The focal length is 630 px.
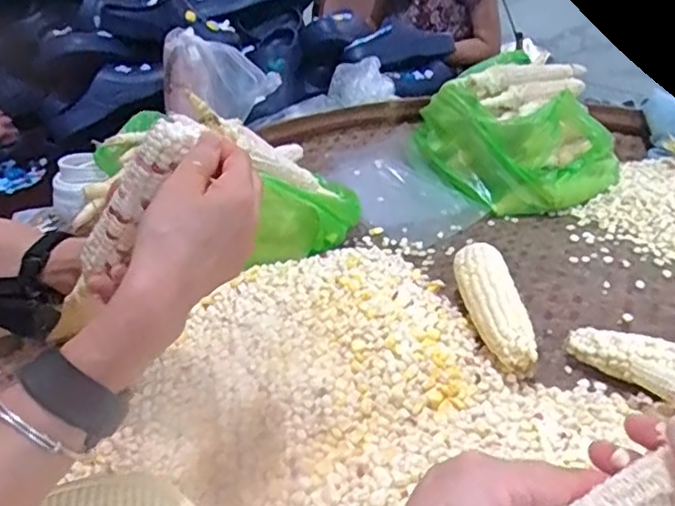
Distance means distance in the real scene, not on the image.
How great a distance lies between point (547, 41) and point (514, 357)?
7.928 feet

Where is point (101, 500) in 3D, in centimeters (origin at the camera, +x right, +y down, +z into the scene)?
(-14.5, 15.2, 38.7)

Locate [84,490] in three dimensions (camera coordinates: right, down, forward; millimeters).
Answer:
(-157, 147, 391)

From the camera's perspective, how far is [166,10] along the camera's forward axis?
1.168 m

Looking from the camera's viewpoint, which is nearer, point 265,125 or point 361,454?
point 361,454

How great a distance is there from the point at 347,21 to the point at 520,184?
602 millimetres

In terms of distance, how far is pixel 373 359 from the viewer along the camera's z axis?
21.94 inches

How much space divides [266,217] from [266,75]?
1.539 feet

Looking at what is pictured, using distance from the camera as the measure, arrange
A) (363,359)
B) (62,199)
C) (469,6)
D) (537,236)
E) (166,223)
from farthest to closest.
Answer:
(469,6)
(62,199)
(537,236)
(363,359)
(166,223)

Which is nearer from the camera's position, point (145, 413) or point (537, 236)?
point (145, 413)

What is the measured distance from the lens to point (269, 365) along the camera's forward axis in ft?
1.823

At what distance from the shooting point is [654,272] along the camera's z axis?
72.0 cm

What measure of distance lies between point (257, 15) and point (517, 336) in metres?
1.049

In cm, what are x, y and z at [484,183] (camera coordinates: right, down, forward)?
(22.0, -10.4, 94.3)

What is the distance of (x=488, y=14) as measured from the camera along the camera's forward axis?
5.560ft

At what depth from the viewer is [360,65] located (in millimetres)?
1186

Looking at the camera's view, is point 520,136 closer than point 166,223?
No

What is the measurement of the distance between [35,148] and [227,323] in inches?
30.85

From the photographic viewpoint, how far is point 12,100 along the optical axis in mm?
1333

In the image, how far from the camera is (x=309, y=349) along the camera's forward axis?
1.830ft

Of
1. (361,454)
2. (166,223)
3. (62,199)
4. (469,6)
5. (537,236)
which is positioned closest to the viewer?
(166,223)

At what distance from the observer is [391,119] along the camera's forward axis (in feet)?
3.771

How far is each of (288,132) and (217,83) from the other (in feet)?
0.470
